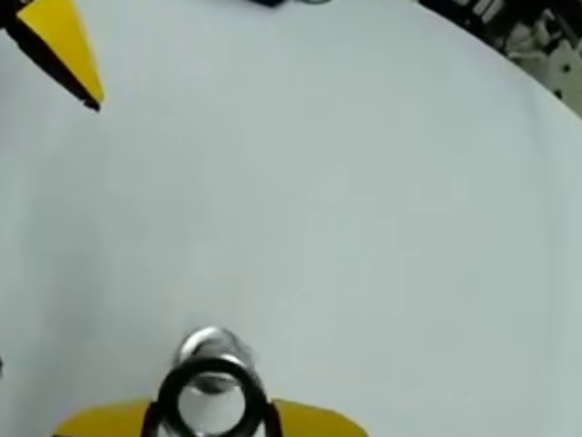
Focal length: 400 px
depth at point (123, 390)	7.2 inches
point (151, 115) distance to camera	9.2 inches
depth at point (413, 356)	9.9 inches
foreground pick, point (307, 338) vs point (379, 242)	point (307, 338)
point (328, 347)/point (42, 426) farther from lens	point (328, 347)
